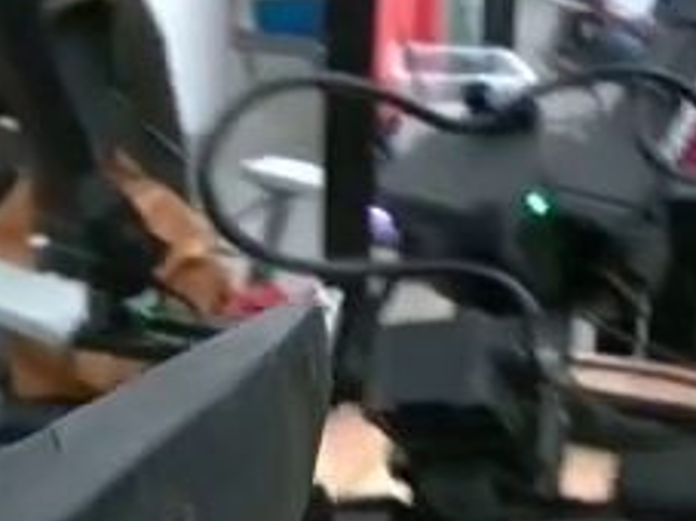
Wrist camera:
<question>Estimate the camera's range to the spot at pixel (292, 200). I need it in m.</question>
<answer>About 1.923 metres from the camera.</answer>
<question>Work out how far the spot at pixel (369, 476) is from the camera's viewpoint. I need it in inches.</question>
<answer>33.1 inches from the camera.</answer>
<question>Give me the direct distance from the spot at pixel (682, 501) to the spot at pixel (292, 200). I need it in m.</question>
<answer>Roughly 1.621 metres.</answer>
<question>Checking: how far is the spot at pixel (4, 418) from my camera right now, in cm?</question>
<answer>It's roughly 154.5 centimetres from the lens.</answer>
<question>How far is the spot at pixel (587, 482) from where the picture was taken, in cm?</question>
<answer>Close to 81.9 centimetres.</answer>
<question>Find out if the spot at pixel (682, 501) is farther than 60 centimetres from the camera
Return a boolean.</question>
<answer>False</answer>
